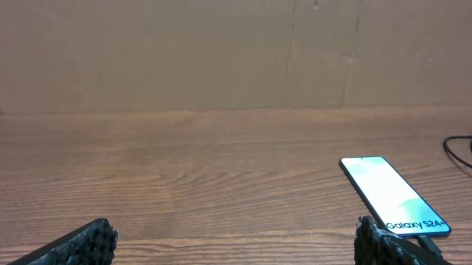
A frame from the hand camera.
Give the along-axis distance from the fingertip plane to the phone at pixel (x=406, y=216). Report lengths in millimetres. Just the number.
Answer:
171
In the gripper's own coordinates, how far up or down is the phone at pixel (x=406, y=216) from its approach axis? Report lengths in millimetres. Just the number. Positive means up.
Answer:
-148
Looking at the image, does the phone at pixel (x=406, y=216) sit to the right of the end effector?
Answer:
Yes.
